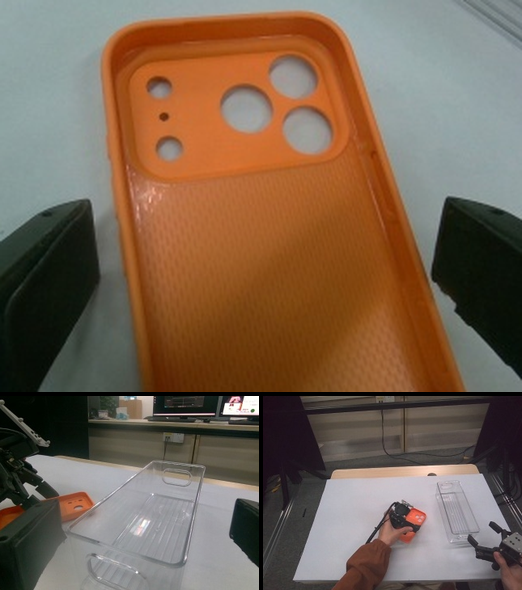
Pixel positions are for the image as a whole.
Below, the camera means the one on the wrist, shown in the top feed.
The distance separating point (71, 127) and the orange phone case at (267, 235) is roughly 0.066 m.
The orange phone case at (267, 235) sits 0.108 m from the camera.
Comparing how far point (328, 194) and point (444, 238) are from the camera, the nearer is point (444, 238).
